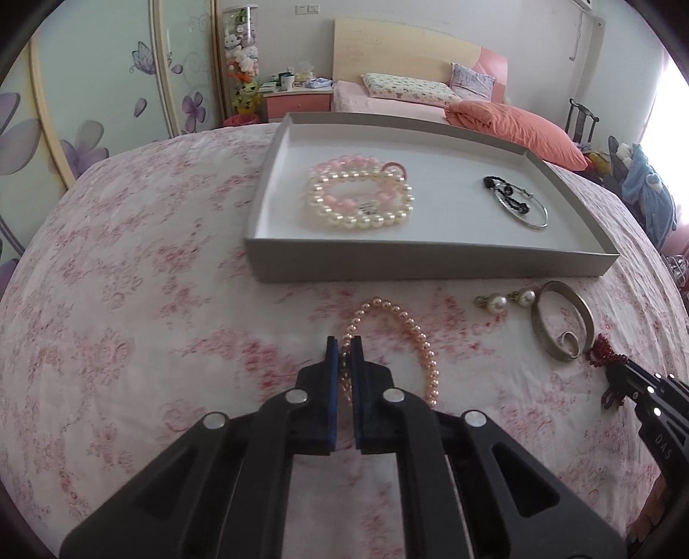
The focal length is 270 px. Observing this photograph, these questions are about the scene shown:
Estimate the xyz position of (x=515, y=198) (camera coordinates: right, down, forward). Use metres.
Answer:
(0.188, -0.090, 0.235)

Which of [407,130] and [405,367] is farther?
[407,130]

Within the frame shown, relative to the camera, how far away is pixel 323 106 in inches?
60.73

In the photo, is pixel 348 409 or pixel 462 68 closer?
pixel 348 409

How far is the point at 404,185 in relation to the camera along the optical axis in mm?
193

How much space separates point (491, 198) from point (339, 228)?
166mm

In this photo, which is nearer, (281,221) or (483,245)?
(483,245)

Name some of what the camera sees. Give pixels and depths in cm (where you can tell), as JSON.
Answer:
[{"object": "pink pearl bracelet", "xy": [405, 327]}, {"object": "shallow grey tray", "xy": [431, 262], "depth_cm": 14.5}]

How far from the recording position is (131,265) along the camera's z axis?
154 mm

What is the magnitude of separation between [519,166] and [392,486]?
0.395 m

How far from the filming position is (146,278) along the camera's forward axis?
14.8 centimetres

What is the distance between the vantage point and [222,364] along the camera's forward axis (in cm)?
12.1

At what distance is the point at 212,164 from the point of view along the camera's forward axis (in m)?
0.240

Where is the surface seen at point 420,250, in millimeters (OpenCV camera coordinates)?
(40, -16, 134)

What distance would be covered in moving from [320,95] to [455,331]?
1866 mm

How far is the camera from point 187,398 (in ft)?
0.352

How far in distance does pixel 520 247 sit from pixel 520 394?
8.9 centimetres

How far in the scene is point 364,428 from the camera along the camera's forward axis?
6.8 centimetres
